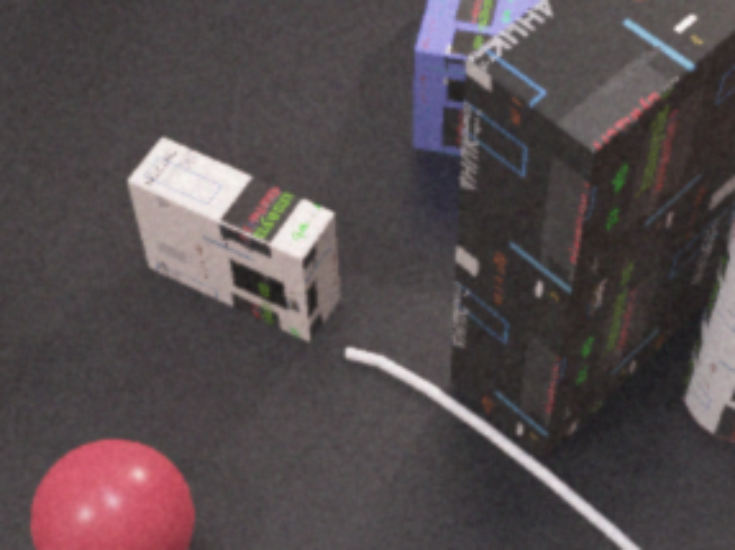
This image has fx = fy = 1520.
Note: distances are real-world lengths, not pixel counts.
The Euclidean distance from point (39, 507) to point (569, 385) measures 8.8 in.
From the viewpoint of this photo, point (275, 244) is 26.2 in away.
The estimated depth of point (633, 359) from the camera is 27.1 in.
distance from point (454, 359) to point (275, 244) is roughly 3.8 in
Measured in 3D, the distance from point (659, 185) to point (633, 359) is 5.6 in.
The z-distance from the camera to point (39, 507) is 24.2 in.
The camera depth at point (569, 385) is 25.2 in.
